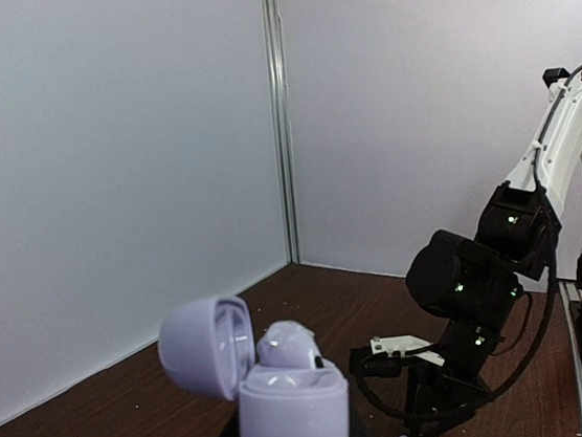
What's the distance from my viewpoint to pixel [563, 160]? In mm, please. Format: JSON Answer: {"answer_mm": 289}
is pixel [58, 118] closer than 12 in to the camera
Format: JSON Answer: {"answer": false}
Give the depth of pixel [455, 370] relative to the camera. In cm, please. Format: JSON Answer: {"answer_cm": 30.0}
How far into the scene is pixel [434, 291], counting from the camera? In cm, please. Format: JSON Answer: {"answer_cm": 28.4}
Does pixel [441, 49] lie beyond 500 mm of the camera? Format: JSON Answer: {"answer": true}
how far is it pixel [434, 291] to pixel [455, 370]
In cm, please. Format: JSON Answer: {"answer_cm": 9.5}
